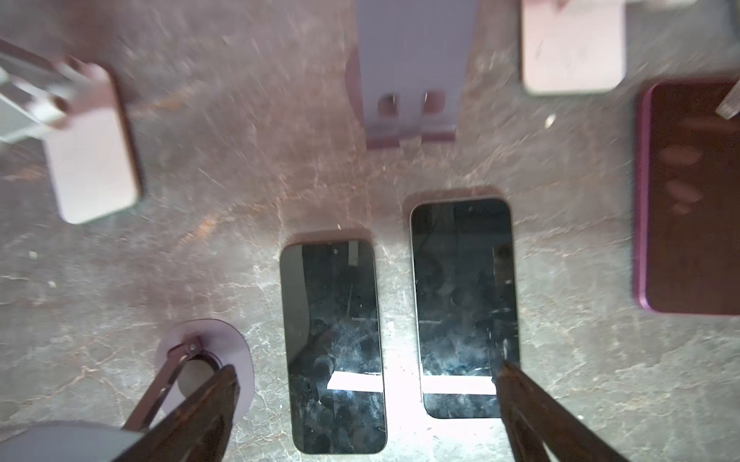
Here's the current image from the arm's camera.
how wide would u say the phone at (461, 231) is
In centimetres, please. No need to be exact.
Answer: 7cm
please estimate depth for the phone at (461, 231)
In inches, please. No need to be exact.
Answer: 7in
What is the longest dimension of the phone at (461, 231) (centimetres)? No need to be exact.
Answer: 15cm
